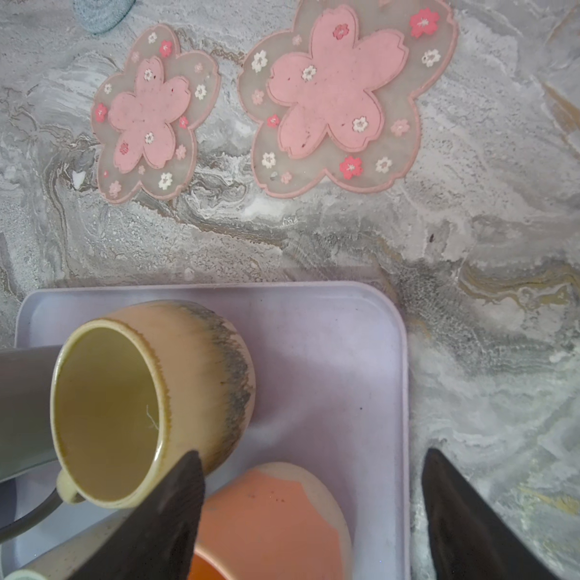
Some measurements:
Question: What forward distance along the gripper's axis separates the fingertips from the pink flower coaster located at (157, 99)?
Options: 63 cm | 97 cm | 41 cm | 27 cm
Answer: 27 cm

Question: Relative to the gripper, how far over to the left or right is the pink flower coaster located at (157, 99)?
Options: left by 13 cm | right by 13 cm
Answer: left by 13 cm

